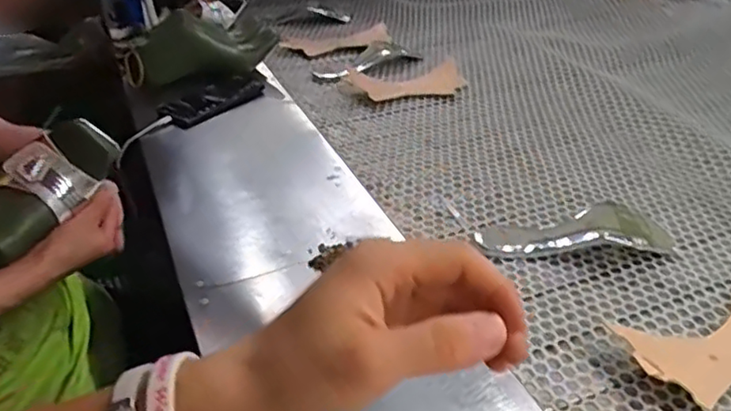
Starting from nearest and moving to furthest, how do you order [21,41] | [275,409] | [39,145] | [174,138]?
1. [275,409]
2. [39,145]
3. [174,138]
4. [21,41]

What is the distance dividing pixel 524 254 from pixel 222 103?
54.7 centimetres

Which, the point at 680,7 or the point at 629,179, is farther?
the point at 680,7

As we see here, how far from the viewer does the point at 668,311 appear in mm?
645

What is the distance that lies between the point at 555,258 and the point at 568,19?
924 mm

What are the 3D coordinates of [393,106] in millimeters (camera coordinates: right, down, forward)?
(48, -169, 1069)

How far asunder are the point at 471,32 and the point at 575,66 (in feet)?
0.904

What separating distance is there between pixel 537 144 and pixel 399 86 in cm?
28.8

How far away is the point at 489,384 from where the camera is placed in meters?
0.535

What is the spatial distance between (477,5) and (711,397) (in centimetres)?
123.4

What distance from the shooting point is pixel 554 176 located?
34.27 inches

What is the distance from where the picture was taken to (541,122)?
1.009 metres

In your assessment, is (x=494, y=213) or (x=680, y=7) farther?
(x=680, y=7)

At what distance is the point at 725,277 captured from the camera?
2.252 ft

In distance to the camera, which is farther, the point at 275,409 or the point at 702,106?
the point at 702,106

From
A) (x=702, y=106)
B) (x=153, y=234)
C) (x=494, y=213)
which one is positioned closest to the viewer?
(x=494, y=213)

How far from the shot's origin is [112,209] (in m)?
0.753

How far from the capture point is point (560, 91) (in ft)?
3.639

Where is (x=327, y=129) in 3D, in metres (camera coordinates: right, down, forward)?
(-0.062, -0.123, 1.008)

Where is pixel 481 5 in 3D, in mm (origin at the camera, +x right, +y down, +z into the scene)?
(292, -503, 1580)

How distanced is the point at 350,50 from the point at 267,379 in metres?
1.115

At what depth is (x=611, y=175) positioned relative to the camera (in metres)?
0.875

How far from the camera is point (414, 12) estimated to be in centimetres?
150.6
